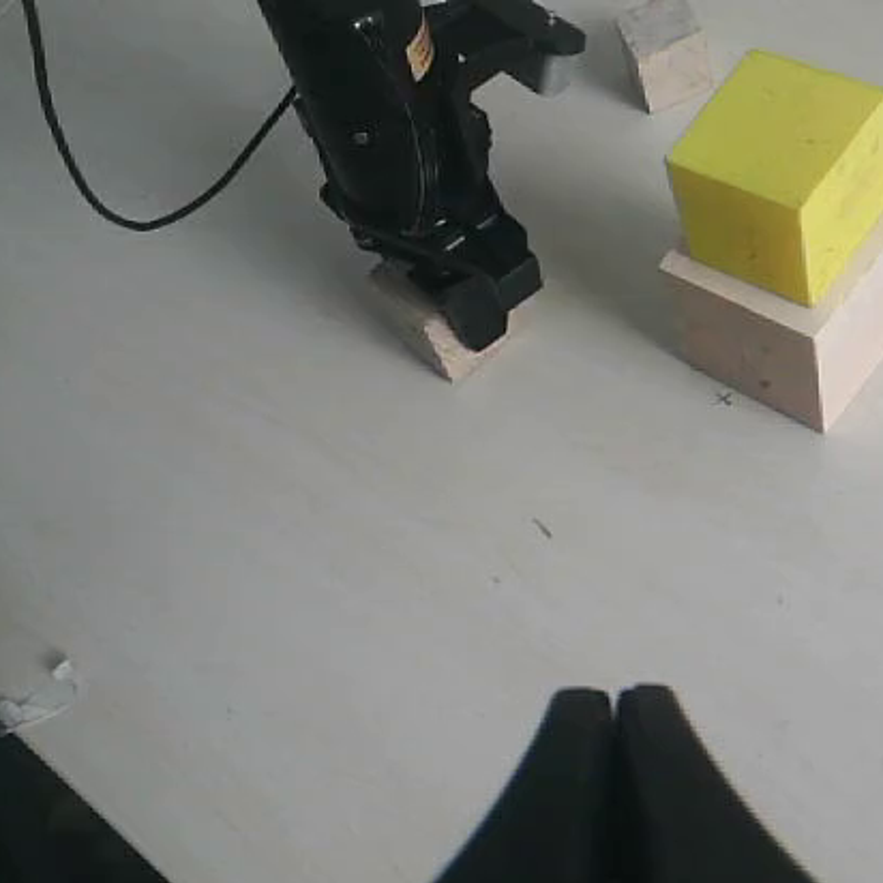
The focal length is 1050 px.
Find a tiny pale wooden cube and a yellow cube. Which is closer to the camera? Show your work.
Tiny pale wooden cube: pixel (663, 37), depth ≈ 57.3 cm
Yellow cube: pixel (779, 170), depth ≈ 37.9 cm
Compare the depths: 37.9 < 57.3
Closer to the camera: yellow cube
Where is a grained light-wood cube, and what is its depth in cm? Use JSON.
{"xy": [798, 358], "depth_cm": 43.8}
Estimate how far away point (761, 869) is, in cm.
8.0
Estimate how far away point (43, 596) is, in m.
0.545
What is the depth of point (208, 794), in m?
0.474
